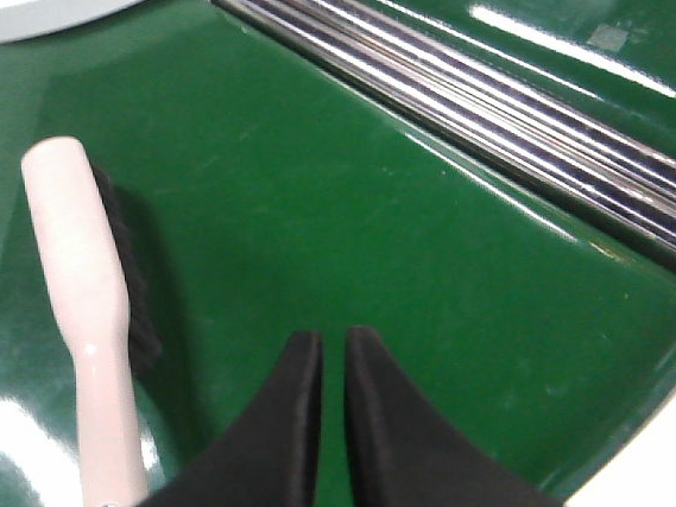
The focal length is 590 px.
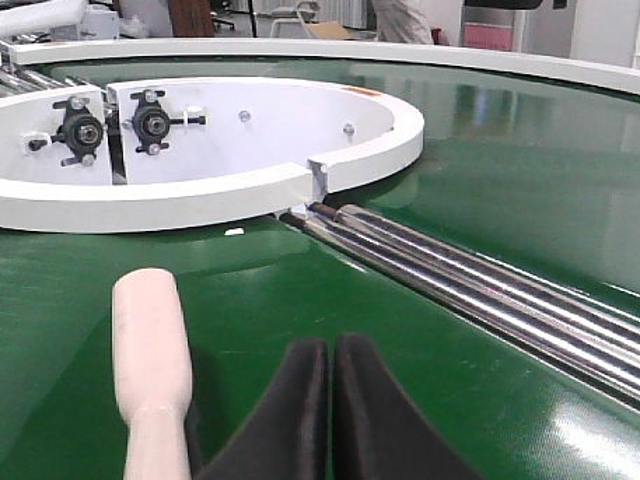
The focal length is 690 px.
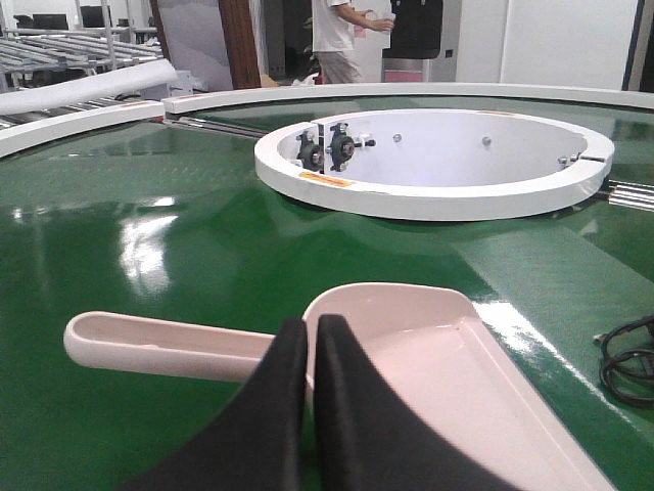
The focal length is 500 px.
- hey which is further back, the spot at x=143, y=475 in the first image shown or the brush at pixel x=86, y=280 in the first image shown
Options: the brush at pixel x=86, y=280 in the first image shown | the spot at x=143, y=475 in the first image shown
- the brush at pixel x=86, y=280 in the first image shown
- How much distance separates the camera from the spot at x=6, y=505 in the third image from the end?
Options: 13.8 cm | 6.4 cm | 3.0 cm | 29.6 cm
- 29.6 cm
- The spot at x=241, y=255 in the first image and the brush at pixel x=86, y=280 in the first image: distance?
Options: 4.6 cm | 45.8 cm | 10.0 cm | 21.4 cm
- 10.0 cm
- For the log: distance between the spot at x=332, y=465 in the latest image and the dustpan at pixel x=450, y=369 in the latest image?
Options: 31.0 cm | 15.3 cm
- 31.0 cm
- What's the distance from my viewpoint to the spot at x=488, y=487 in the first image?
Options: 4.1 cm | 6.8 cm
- 6.8 cm
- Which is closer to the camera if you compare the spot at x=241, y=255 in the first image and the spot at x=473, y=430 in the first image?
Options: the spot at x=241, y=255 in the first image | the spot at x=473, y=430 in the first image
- the spot at x=473, y=430 in the first image
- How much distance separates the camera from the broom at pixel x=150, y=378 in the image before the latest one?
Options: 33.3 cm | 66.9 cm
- 33.3 cm
